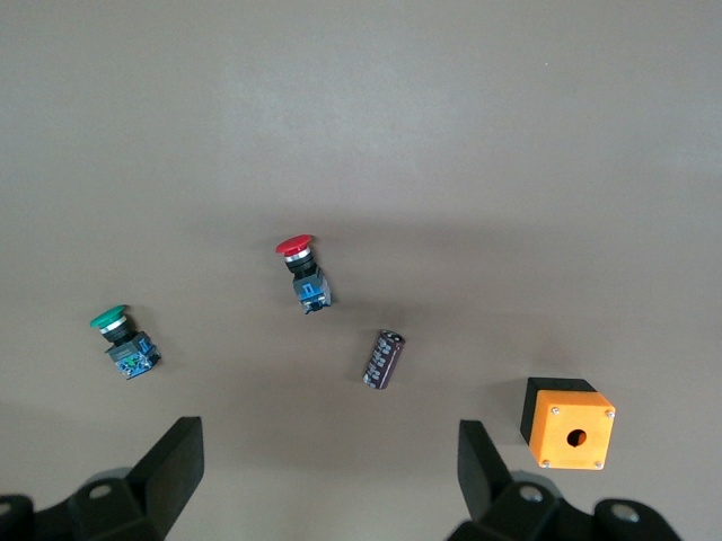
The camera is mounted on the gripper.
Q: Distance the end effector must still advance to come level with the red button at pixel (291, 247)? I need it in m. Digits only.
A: 0.293
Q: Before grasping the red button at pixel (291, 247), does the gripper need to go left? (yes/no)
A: Yes.
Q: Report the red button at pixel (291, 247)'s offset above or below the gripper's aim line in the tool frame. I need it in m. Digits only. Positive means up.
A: 0.052
